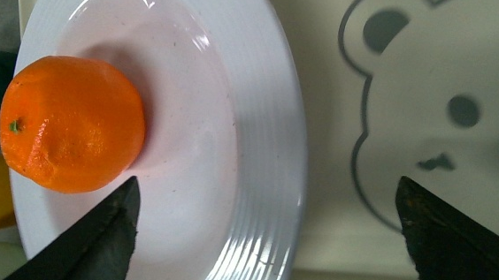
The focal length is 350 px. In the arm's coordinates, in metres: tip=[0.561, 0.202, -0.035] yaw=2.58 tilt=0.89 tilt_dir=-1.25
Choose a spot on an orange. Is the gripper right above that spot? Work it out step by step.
Orange: pixel (73, 122)
Spot straight below the gripper: (294, 176)
Offset right in the picture ≈ -0.093 m
Offset up in the picture ≈ 0.014 m
Picture right, in the arm's axes = (cos(yaw), sin(yaw)) = (cos(2.58), sin(2.58)) = (-0.846, 0.533)
Picture up, in the arm's axes = (-sin(yaw), cos(yaw)) = (-0.533, -0.846)
Move = offset right * picture right + offset up * picture up = -0.093 * (-0.846, 0.533) + 0.014 * (-0.533, -0.846) = (0.071, -0.061) m
Goal = tip + move = (0.561, 0.202) + (0.071, -0.061) = (0.632, 0.141) m
Length of the move = sqrt(0.071^2 + (-0.061)^2) = 0.094 m
Lined up (within 0.02 m)? 0.094 >= 0.02, so no
